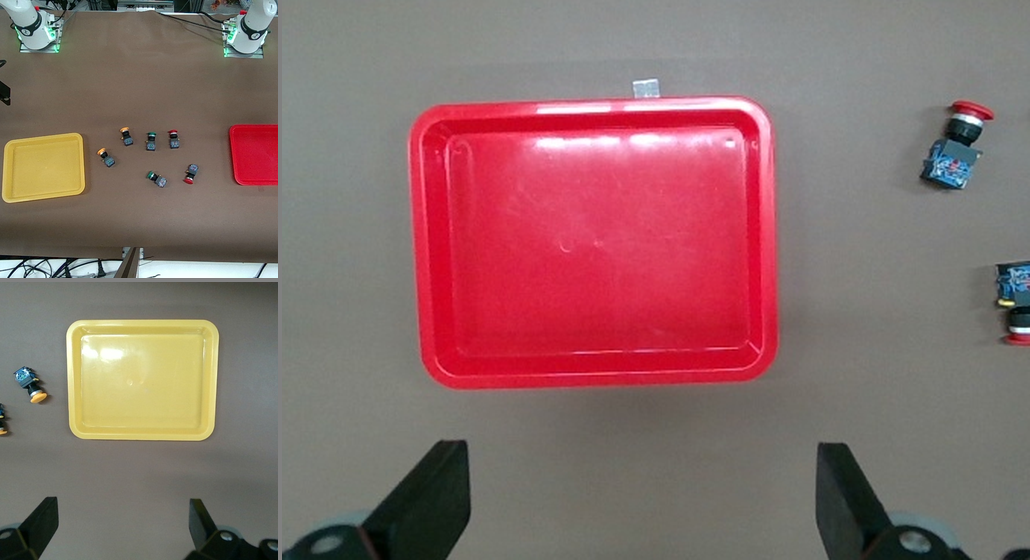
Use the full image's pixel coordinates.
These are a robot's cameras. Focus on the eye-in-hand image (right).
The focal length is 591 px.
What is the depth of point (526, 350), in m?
0.58
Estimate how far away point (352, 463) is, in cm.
58.7
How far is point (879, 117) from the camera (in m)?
0.56
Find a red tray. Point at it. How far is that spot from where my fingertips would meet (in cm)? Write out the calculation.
Where the fingertips would meet: pixel (645, 455), depth ≈ 16.4 cm
Red tray: pixel (594, 242), depth ≈ 56.8 cm
Ahead = object depth − fingertip depth = 56.8 − 16.4 = 40.4 cm
Right of the fingertips ≈ -7.4 cm
Down from the fingertips ≈ -5.3 cm
Straight-line distance = √(ahead² + right² + down²) = √(40.4² + (-7.4)² + (-5.3)²) = 41.4 cm
